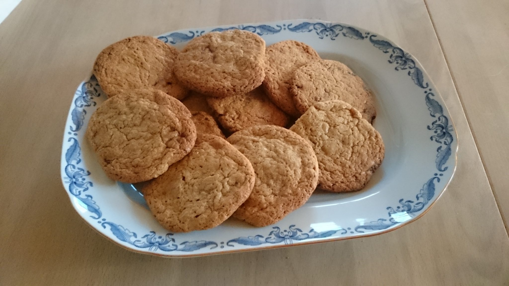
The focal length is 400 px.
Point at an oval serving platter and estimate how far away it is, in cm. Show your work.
Pixel: (323, 212)
Edges: (73, 200), (452, 124)
Size in the image = sqrt((452 - 73)^2 + (200 - 124)^2) = 387 px
Actual size: about 33.7 cm
Depth = focal length * actual size / size in the image = 400 * 33.7 / 387 = 34.8 cm
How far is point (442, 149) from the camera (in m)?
0.368
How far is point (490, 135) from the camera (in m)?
0.412
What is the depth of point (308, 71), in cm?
40.5
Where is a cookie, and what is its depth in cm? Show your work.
Pixel: (201, 186)
Edges: (155, 217), (246, 158)
Size in the image = sqrt((246 - 155)^2 + (217 - 158)^2) = 108 px
Actual size: about 8.8 cm
Depth = focal length * actual size / size in the image = 400 * 8.8 / 108 = 32.6 cm
